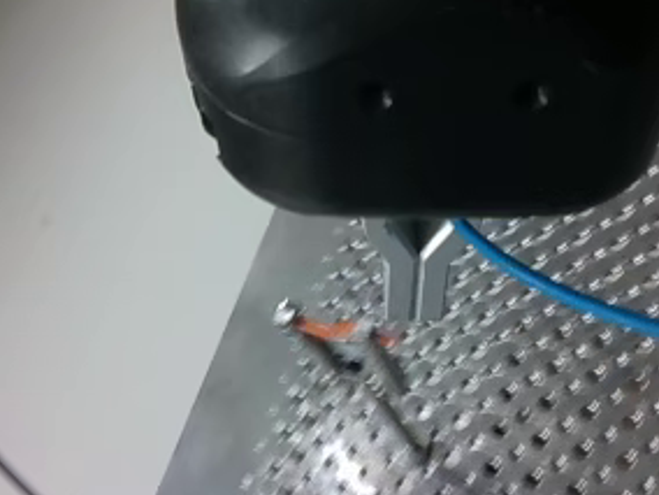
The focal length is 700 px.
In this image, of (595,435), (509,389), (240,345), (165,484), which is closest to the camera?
(595,435)

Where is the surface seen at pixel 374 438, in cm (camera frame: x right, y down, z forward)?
(2.4, 10.1, 37.2)

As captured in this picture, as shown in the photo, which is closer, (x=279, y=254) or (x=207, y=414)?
(x=207, y=414)

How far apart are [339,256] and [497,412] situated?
5.32 inches

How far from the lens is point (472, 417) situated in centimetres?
36.0

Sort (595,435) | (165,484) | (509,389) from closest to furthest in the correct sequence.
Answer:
(595,435)
(509,389)
(165,484)

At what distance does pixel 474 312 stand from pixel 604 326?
0.224 feet

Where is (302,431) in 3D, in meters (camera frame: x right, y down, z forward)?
(-0.015, 0.100, 0.384)

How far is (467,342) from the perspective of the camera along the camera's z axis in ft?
1.247

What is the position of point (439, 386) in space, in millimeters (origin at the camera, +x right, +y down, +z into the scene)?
(59, 74, 373)

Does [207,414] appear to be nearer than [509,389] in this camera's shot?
No

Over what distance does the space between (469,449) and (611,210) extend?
15.9cm

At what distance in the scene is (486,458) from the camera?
1.139 feet

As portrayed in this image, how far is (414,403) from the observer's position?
1.220ft

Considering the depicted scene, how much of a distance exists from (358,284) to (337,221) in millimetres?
49

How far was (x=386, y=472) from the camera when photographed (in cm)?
35.9

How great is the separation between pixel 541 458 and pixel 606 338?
0.073 m

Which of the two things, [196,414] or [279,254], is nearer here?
[196,414]

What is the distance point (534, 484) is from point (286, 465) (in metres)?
0.129

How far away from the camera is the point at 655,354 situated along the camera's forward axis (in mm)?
349

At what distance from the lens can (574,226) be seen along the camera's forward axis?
15.67 inches

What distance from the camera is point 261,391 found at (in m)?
0.403

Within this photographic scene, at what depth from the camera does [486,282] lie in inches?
15.53
